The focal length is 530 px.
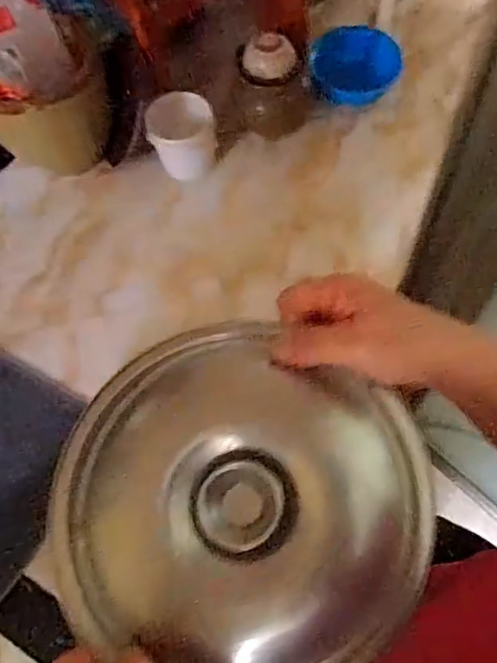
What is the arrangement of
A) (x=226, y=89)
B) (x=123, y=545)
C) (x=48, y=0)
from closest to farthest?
(x=123, y=545)
(x=48, y=0)
(x=226, y=89)

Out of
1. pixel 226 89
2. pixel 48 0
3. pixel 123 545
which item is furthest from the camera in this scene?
pixel 226 89

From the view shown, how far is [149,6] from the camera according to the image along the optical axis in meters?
1.545

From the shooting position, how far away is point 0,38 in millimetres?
1391

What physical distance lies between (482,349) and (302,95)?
5.520ft

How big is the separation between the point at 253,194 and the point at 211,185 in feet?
0.461

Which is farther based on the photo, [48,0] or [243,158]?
[243,158]

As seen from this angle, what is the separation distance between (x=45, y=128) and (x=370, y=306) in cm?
164.6

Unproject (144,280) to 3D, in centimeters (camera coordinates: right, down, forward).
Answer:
(-33.1, -16.5, 180.7)

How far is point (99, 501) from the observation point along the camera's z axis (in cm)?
31.9

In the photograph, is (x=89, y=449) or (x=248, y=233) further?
(x=248, y=233)

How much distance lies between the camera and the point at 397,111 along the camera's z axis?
1.888m

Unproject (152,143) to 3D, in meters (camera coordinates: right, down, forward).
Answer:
(-0.293, -0.590, 1.750)

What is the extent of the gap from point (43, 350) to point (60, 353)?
47 mm

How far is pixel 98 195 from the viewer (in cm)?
178.4

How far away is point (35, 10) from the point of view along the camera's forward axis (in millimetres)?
1510

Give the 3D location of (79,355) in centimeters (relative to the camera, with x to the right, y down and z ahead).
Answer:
(-52.4, 7.9, 176.3)

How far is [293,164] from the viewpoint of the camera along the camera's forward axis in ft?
5.923

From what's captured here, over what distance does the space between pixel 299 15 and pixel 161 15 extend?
1.376 ft

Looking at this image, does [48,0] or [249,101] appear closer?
[48,0]

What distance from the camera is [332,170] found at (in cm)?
180.7

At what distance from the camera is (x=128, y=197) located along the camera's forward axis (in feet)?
5.873

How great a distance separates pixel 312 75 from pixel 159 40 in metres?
0.503
